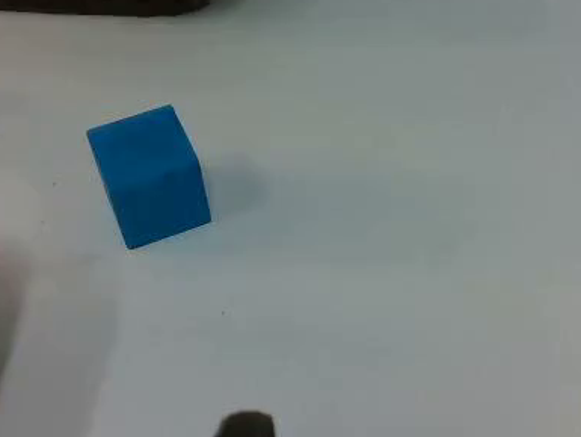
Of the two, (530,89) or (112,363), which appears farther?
(530,89)

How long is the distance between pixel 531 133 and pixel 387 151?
87 millimetres

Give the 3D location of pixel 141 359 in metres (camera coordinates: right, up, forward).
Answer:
(-0.074, -0.070, 0.460)

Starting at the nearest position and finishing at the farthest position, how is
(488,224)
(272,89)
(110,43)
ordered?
(488,224) < (272,89) < (110,43)

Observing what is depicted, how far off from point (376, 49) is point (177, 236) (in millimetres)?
196

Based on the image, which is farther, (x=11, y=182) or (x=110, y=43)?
(x=110, y=43)

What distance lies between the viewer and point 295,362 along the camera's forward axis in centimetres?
45.3

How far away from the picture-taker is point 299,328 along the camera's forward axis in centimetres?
46.5

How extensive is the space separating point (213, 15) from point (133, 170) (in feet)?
0.657

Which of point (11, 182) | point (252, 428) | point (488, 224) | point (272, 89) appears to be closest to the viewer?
point (252, 428)

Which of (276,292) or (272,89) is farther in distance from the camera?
(272,89)

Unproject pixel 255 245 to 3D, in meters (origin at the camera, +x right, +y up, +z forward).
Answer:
(-0.019, -0.015, 0.503)

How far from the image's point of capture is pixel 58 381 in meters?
0.455

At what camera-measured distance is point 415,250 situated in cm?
49.4

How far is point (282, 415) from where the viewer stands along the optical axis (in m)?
0.434

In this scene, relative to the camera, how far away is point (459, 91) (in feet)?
1.885

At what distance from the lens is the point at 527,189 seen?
518mm

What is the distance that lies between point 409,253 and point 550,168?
10.4cm

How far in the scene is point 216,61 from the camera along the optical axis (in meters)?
0.608

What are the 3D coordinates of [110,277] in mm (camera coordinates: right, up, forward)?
(-96, -32, 495)

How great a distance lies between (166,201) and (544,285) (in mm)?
202

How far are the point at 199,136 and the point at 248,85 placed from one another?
53 millimetres

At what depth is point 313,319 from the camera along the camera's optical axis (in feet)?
1.537
